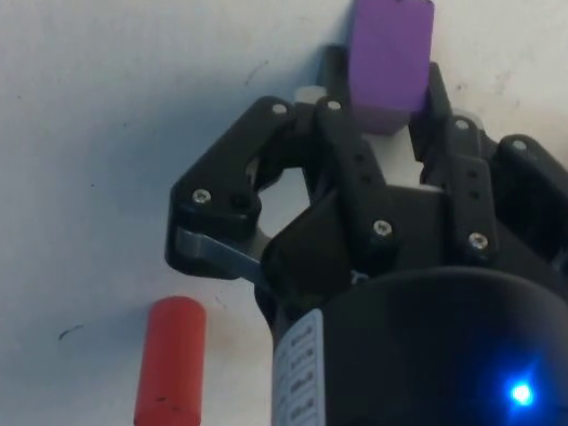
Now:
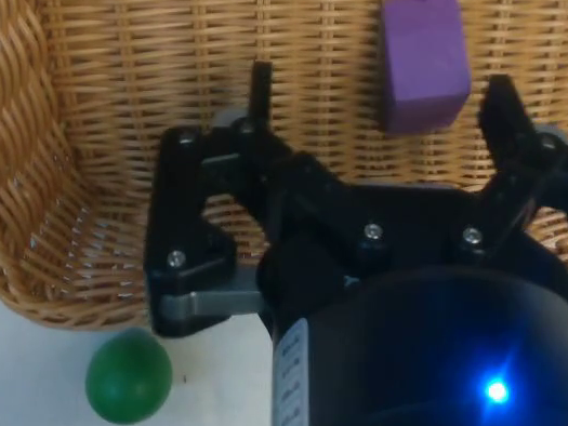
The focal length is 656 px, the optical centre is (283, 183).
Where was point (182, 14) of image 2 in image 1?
out of view
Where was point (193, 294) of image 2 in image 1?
moved
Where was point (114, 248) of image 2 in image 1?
out of view
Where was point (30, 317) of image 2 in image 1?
out of view
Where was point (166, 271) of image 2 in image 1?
moved
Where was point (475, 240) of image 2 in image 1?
moved
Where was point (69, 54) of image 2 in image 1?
out of view
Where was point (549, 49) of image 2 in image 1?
out of view
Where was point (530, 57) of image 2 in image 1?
out of view
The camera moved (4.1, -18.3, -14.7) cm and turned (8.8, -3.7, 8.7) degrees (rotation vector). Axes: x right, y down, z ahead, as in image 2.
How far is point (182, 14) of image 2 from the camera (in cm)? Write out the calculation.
Same point in image 1: out of view, so can't triangulate
Estimated depth ≈ 26.2 cm
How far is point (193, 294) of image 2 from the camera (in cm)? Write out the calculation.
Same point in image 1: it moved, so can't triangulate
Estimated depth ≈ 14.7 cm
